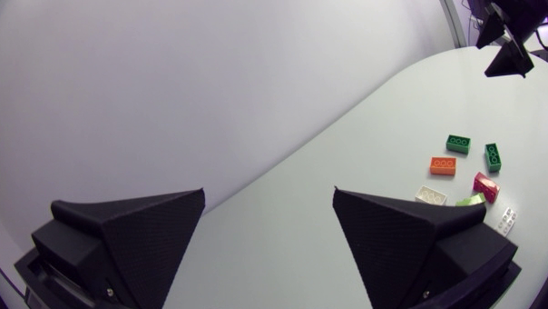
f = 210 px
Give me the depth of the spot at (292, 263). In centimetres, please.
40.7 cm
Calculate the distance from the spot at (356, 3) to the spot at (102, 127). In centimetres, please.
108.2 cm
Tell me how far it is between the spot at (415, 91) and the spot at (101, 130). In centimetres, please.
114.0 cm
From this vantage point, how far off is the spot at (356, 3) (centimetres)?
61.6 cm
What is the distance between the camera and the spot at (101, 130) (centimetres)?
54.6 cm
